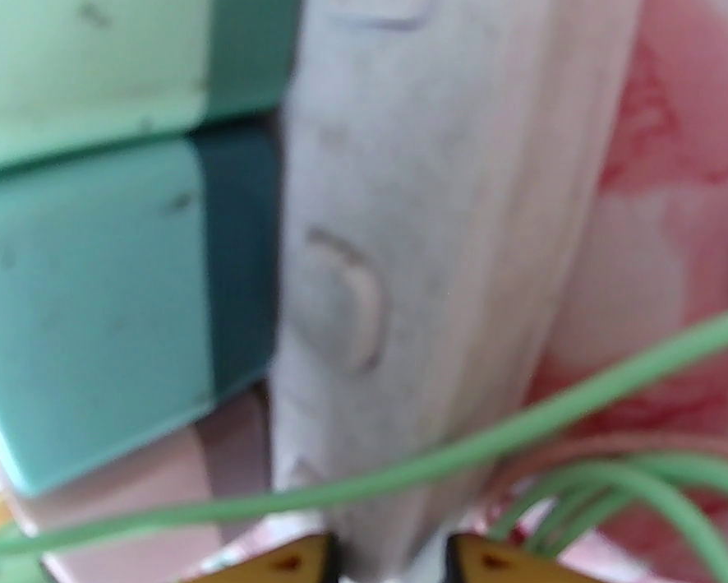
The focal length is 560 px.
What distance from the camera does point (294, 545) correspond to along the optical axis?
0.269 ft

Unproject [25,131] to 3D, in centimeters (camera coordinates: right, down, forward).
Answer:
(-3.0, -1.4, 4.0)

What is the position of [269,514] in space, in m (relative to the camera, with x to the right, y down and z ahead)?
(-0.013, 0.029, 0.067)

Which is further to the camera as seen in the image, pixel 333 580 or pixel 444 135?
pixel 333 580

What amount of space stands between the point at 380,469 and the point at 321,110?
0.043 meters

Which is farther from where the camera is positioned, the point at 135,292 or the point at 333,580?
the point at 333,580

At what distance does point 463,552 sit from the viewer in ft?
0.257

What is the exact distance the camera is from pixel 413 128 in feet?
0.162

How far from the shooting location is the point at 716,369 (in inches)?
2.49

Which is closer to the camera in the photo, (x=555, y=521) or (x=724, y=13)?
(x=724, y=13)

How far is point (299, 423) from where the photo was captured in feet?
0.266

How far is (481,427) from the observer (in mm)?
73

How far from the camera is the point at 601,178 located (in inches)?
2.68

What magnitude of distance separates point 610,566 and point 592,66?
3.38 inches

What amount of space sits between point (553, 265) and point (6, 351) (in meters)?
0.063

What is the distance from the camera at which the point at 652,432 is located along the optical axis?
7.2 centimetres

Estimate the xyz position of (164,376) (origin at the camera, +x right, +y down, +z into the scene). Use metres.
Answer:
(-0.024, 0.010, 0.063)

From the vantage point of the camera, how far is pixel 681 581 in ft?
0.244

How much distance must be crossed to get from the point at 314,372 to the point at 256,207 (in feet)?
0.078

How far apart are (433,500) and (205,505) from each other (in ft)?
0.105
